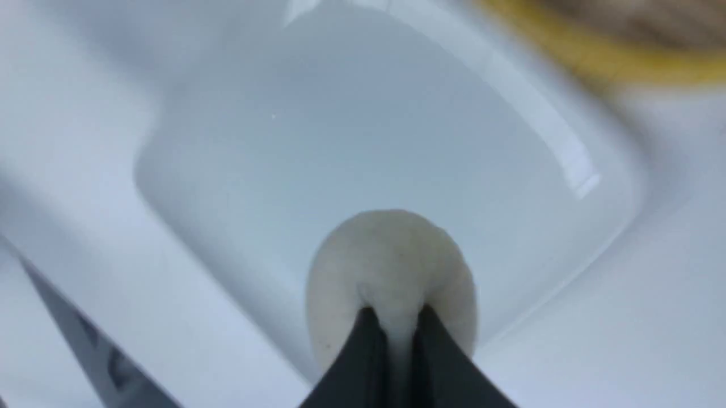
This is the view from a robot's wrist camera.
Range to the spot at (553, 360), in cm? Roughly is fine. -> I'd estimate 29 cm.
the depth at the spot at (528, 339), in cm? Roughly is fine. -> Depth: 30 cm.
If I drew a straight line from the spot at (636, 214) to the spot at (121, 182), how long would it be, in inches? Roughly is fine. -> Estimated: 14 in.
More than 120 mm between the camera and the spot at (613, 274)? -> Yes
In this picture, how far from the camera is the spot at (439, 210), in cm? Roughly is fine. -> The spot at (439, 210) sits about 31 cm away.
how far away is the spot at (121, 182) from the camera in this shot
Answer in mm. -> I'd estimate 385 mm.
